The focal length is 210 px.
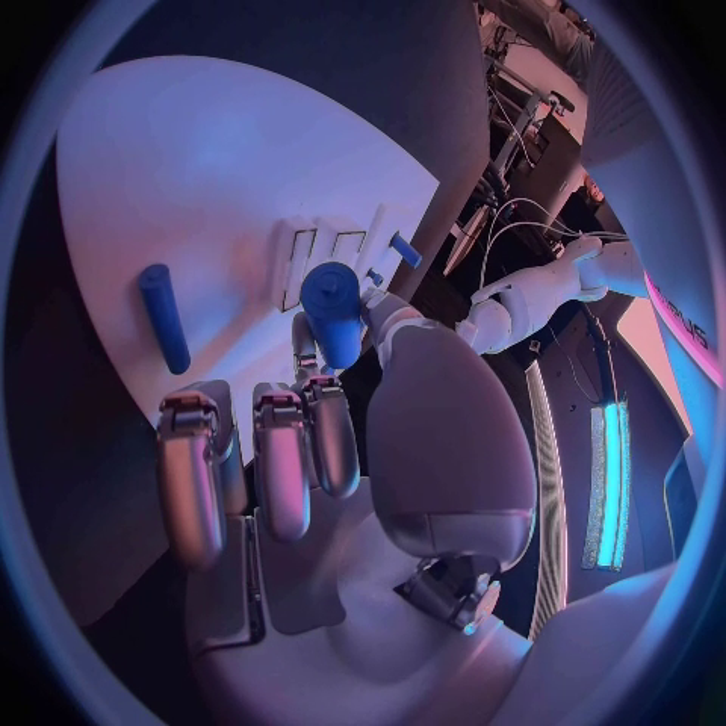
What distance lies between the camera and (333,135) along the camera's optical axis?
94 mm

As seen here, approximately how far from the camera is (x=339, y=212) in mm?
146

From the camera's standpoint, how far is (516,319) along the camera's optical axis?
32.3cm

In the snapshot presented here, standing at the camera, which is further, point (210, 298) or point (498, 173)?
point (498, 173)

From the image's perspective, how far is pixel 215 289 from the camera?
9.8cm

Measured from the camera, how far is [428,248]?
484 millimetres

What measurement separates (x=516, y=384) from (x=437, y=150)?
2661mm

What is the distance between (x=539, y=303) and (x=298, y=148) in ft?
1.465

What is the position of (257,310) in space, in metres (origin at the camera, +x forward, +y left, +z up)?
(0.140, 0.075, 0.031)

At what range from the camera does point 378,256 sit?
0.244m

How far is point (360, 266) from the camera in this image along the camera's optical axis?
0.730ft

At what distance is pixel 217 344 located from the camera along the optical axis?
12.2 cm

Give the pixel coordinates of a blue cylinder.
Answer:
(162, 319)

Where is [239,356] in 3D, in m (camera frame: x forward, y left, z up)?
(0.152, 0.098, 0.004)

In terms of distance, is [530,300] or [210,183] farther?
[530,300]

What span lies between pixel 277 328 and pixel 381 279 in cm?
13.5

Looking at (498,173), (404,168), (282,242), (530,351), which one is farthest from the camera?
(530,351)
